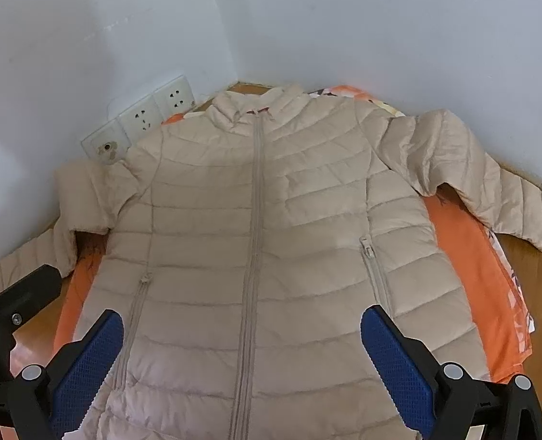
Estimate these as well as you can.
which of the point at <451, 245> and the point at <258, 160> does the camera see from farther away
The point at <258, 160>.

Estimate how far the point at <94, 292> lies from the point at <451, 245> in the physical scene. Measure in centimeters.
Around 45.2 cm.

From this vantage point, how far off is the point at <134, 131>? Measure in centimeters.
Around 55.2 cm.

